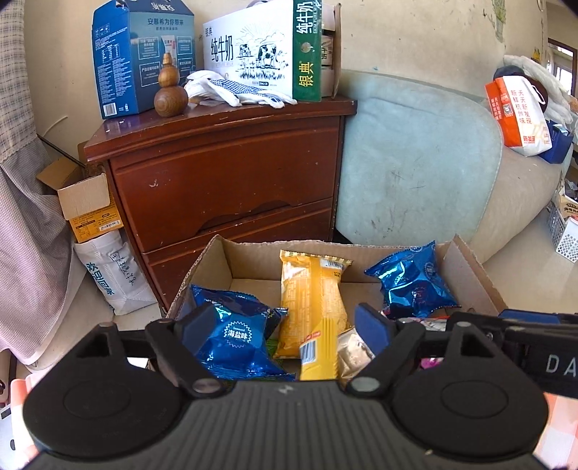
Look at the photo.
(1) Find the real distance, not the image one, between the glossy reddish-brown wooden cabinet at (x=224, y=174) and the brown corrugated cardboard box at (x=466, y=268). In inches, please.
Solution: 15.1 in
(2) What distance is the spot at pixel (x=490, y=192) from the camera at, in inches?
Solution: 12.0 in
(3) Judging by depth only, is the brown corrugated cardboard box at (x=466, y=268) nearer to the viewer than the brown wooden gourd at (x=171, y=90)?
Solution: yes
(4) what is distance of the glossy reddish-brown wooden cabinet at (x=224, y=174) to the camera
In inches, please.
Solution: 17.2 in
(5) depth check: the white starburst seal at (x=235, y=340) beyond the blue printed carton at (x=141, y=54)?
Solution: no
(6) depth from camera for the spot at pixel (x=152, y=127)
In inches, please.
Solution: 12.7 in
